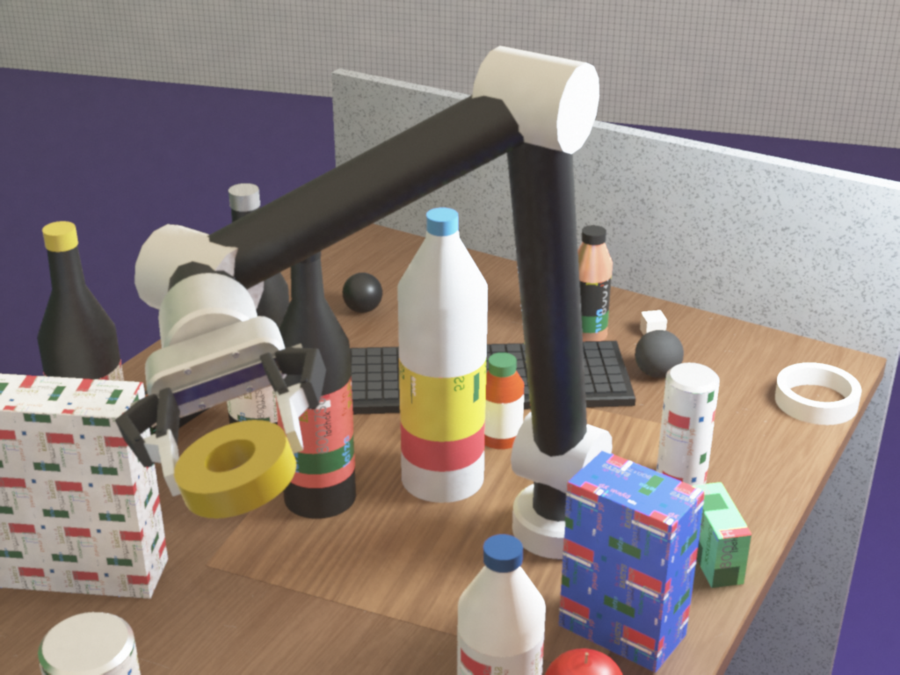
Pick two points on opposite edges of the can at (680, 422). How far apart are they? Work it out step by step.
Real span ~ 5.0 cm
Opposite edges: (662, 420), (711, 427)
Span in the image = sqrt((711 - 662)**2 + (427 - 420)**2) = 49 px
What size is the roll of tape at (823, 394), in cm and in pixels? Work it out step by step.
Real span ~ 9.1 cm
Opposite edges: (777, 385), (858, 402)
Span in the image = sqrt((858 - 777)**2 + (402 - 385)**2) = 83 px
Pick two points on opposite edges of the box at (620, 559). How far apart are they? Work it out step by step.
Real span ~ 11.5 cm
Opposite edges: (562, 552), (693, 569)
Span in the image = sqrt((693 - 562)**2 + (569 - 552)**2) = 132 px
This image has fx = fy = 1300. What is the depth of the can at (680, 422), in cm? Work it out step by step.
Depth = focal length * real span / span in the image = 1300 * 5.0 / 49 = 132.7 cm
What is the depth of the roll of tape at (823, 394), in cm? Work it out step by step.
Depth = focal length * real span / span in the image = 1300 * 9.1 / 83 = 142.5 cm
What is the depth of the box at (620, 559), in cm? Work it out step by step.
Depth = focal length * real span / span in the image = 1300 * 11.5 / 132 = 113.3 cm
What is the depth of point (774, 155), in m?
3.883
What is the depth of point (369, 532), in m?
1.312
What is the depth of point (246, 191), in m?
1.302
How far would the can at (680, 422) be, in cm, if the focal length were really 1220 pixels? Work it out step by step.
Depth = focal length * real span / span in the image = 1220 * 5.0 / 49 = 124.5 cm
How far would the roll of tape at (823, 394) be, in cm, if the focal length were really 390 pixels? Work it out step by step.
Depth = focal length * real span / span in the image = 390 * 9.1 / 83 = 42.8 cm
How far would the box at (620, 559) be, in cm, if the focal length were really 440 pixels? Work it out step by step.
Depth = focal length * real span / span in the image = 440 * 11.5 / 132 = 38.3 cm
